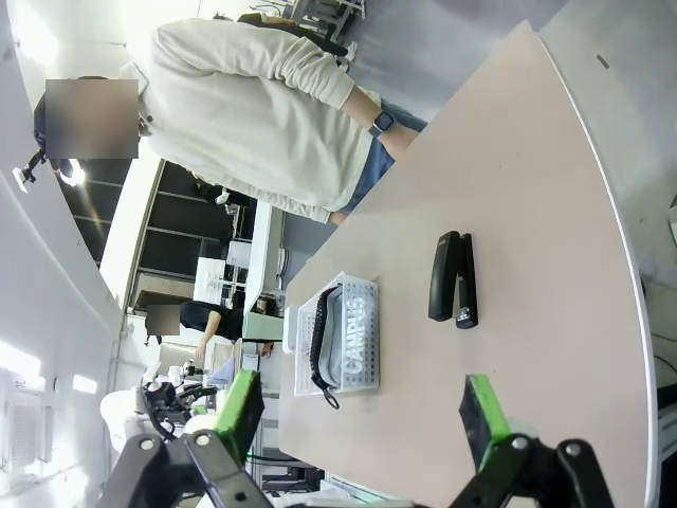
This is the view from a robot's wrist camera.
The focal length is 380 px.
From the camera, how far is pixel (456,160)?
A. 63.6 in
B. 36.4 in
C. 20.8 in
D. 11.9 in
C
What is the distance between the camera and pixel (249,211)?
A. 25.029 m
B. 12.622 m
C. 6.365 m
C
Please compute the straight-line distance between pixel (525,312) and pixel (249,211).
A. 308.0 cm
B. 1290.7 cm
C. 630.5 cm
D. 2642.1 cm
C
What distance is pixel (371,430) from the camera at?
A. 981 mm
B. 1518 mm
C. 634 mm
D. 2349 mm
C
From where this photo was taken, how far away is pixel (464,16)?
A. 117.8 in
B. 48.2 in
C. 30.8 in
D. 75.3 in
D
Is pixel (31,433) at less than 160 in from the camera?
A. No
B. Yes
B
